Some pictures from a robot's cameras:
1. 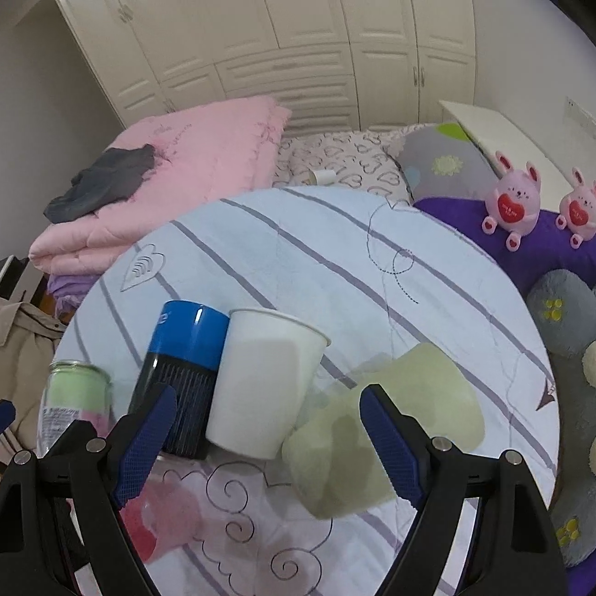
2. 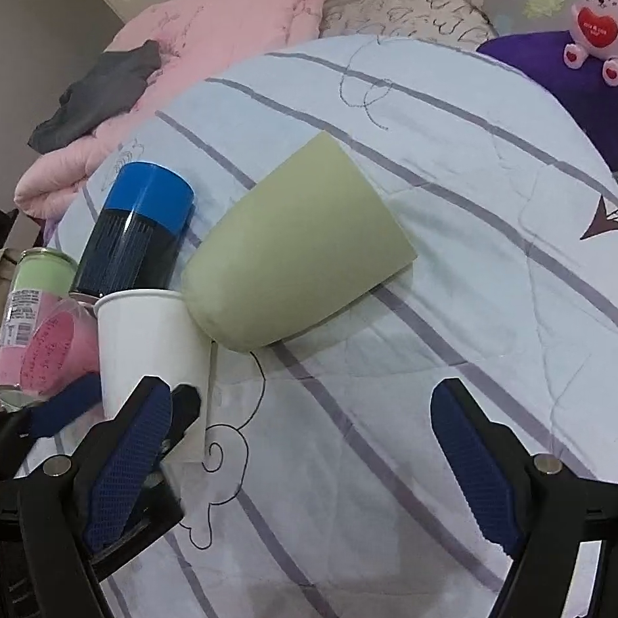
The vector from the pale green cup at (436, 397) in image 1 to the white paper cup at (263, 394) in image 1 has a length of 95 millimetres.
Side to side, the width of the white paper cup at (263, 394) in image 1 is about 57 millimetres.
